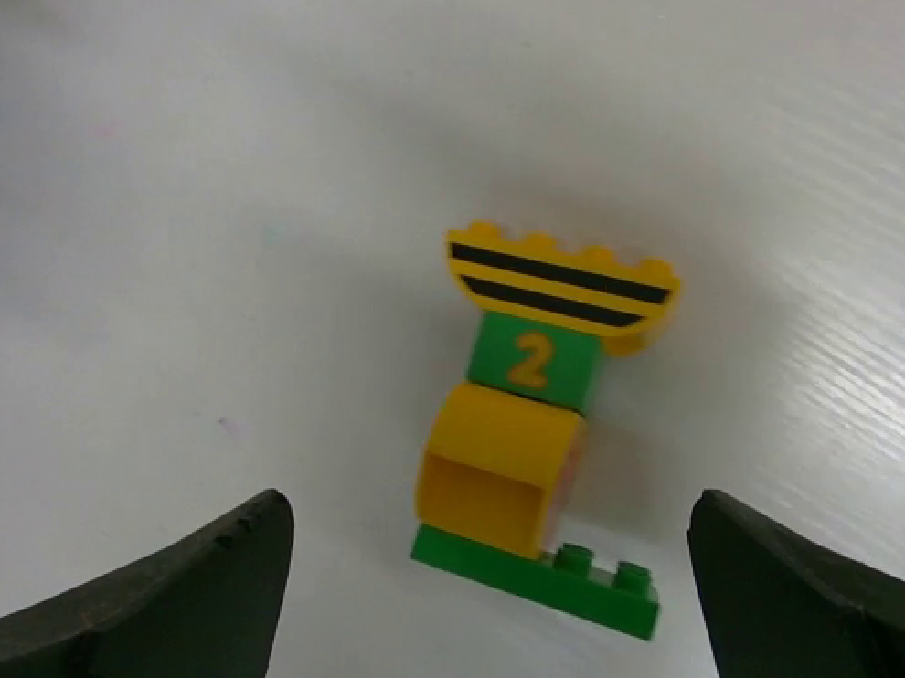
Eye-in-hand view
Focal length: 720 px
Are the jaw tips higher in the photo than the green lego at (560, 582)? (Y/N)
Y.

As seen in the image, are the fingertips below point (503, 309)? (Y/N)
Y.

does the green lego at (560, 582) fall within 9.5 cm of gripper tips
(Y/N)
Y.

